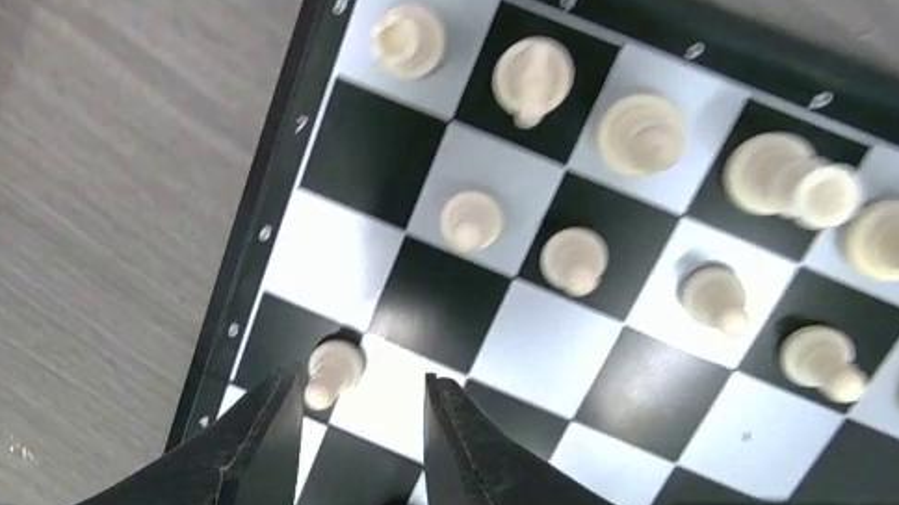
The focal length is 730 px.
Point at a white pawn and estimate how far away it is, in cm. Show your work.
Pixel: (818, 355)
Edges: (785, 343), (866, 378)
Apparent span = √((866 − 785)² + (378 − 343)²) = 88 px
Actual span ≈ 2.1 cm
Depth = focal length × actual span ÷ apparent span = 730 × 2.1 ÷ 88 = 17.4 cm
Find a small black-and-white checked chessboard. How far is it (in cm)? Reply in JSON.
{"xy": [660, 411], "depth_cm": 19.7}
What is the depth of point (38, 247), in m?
0.234
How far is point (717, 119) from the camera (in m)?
0.172
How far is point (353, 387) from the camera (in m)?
0.209
